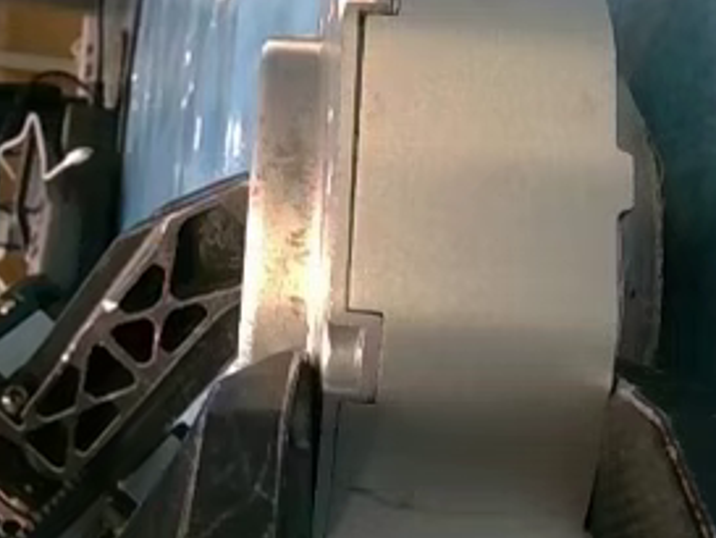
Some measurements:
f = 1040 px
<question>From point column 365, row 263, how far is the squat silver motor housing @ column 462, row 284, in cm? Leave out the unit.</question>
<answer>0.8</answer>
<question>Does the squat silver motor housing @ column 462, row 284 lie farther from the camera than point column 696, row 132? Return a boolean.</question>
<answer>false</answer>
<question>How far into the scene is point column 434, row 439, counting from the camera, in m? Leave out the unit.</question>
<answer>0.088</answer>
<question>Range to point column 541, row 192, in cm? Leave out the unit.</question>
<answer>8.9</answer>
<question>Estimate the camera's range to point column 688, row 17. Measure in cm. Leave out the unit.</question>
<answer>12.8</answer>
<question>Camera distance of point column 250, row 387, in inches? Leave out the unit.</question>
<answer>3.4</answer>
